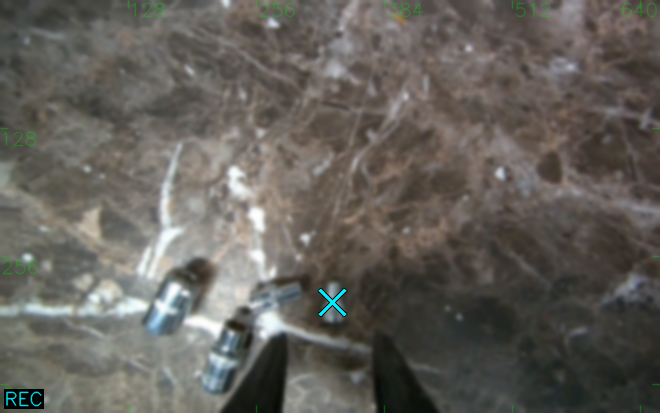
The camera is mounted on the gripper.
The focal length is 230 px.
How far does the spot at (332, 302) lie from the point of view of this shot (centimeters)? 12.4 cm
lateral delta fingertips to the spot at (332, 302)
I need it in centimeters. 0.2 cm to the right
